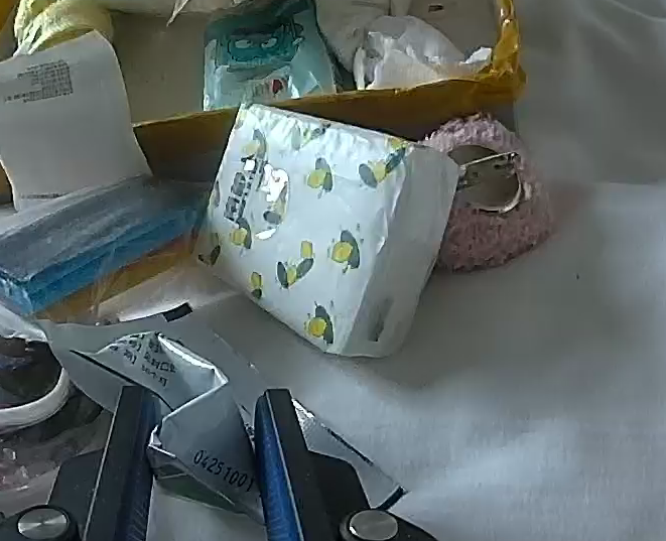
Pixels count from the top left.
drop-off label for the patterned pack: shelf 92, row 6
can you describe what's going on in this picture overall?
a bunch of small household things are spread out on a rumpled white cloth, including a pack with a yellow and grey-green print, a shiny packet and something fuzzy and pink. an open box with more stuff in it sits at the back, and dark gripper jaws reach in from the bottom.

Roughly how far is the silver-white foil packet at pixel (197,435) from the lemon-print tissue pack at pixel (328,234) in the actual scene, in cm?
7.1 centimeters

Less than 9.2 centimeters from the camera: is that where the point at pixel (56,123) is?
No

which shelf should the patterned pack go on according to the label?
shelf 92

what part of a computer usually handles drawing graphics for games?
the gpu, or graphics card

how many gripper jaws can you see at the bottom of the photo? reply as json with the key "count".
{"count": 2}

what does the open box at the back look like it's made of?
it looks like cardboard with shiny tape along the edges.

